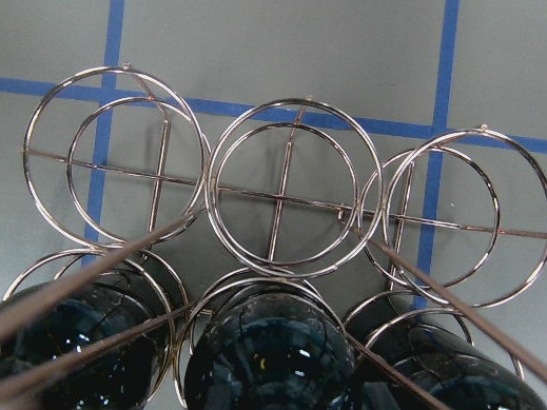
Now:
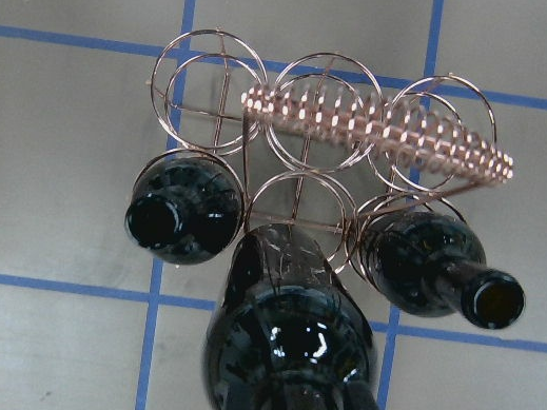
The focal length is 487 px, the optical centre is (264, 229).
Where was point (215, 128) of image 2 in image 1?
[151, 195]
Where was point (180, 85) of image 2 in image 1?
[104, 136]
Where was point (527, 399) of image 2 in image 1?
out of view
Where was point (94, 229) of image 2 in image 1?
out of view
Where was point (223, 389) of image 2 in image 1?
moved
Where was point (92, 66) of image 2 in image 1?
out of view
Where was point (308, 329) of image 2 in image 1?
moved
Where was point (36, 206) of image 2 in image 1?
out of view
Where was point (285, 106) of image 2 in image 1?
moved
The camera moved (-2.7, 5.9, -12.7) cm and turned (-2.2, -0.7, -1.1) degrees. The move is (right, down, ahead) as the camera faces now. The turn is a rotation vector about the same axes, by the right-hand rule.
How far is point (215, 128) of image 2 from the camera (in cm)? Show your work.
In image 1: (151, 195)
Lens distortion: small
With the camera's turn undone = (151, 195) rotated by (2.2, 0.7, 1.1) degrees = (158, 174)
Parallax in x = 158 − 215 = -57 px
Pixels from centre = 158 − 264 = -106 px
Depth = (focal length × move right − pixels from centre × move ahead) / parallax = (487 × (-2.7) − (-106) × (-12.7)) / (-57) = (-1314.9 − 1346.2) / (-57) = -2661.1 / (-57) = 46.7 cm
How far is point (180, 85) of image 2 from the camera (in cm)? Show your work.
In image 1: (104, 136)
Lens distortion: small
With the camera's turn undone = (104, 136) rotated by (2.2, 0.7, 1.1) degrees = (111, 114)
Parallax in x = 111 − 180 = -69 px
Pixels from centre = 111 − 264 = -153 px
Depth = (focal length × move right − pixels from centre × move ahead) / parallax = (487 × (-2.7) − (-153) × (-12.7)) / (-69) = (-1314.9 − 1943.1) / (-69) = -3258 / (-69) = 47.2 cm
